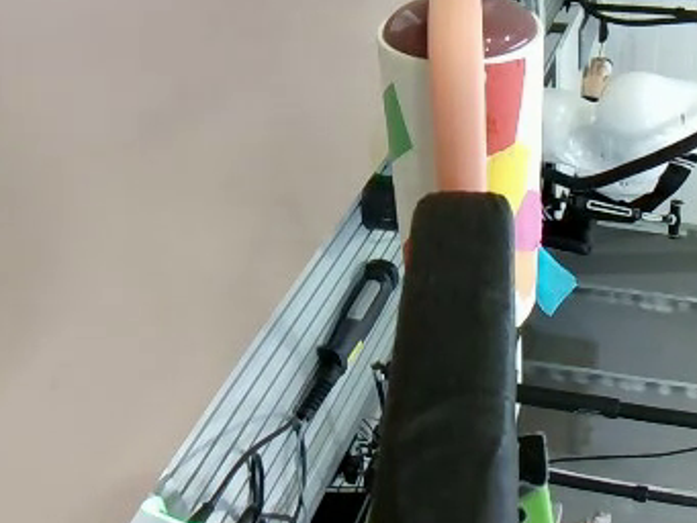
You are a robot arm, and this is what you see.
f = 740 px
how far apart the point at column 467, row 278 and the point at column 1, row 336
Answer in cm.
about 25.7 centimetres
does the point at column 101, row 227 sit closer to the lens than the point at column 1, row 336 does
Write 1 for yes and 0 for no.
0
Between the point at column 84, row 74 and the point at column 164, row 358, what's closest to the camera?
the point at column 84, row 74
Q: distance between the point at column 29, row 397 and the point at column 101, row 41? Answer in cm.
about 17.3 centimetres
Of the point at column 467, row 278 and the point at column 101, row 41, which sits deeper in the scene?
the point at column 101, row 41
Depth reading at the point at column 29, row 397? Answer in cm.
about 32.5 centimetres
